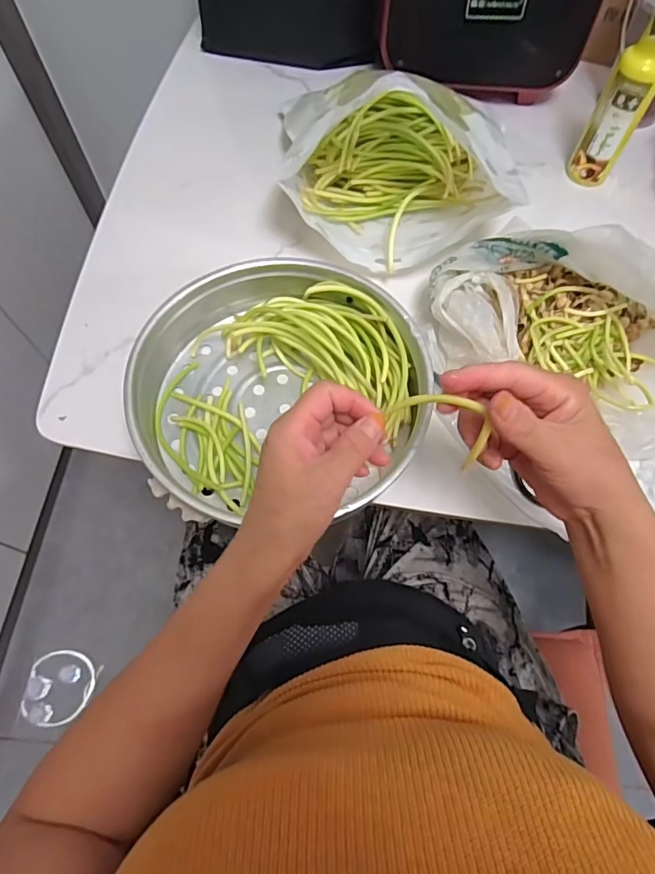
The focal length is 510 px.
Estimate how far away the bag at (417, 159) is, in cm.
54.4
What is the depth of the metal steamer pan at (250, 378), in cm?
46.5
